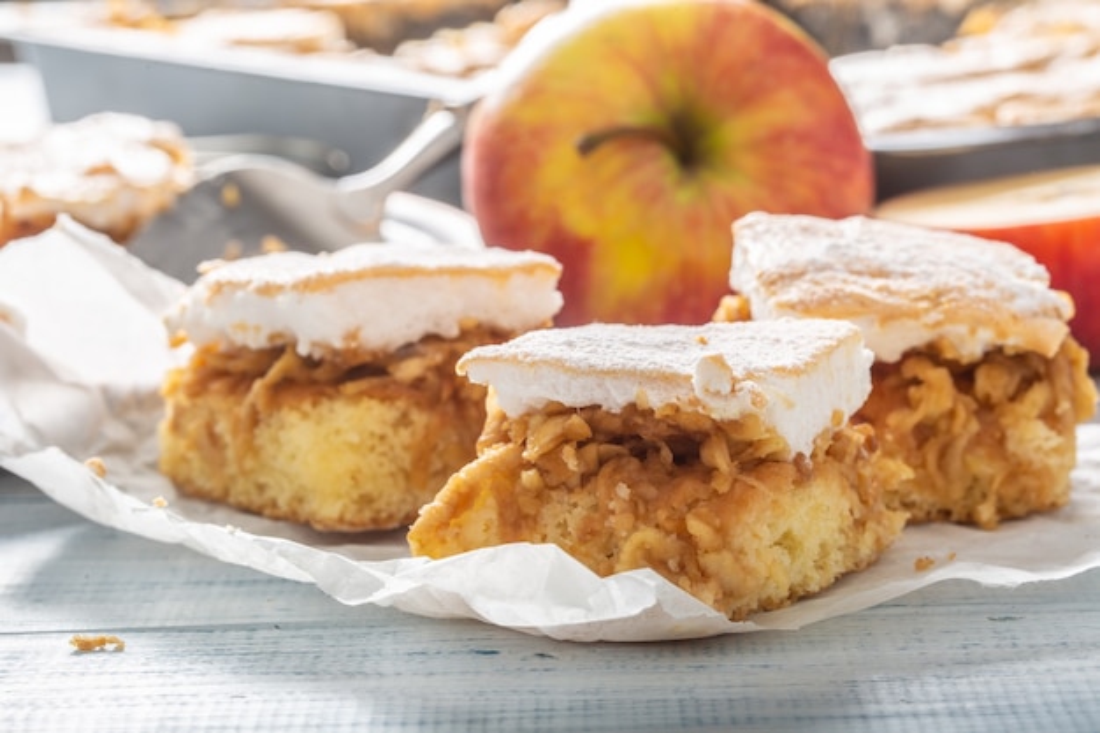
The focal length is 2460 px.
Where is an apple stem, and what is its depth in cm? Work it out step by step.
Location: (626, 132)
Opposite edges: (577, 139), (675, 136)
Size in pixels = √((675 − 577)² + (139 − 136)²) = 98 px
Physical size ≈ 1.8 cm
Depth = focal length × physical size / size in pixels = 2460 × 1.8 / 98 = 45.2 cm
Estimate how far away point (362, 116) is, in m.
0.615
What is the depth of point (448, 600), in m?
0.332
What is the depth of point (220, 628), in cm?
34.3
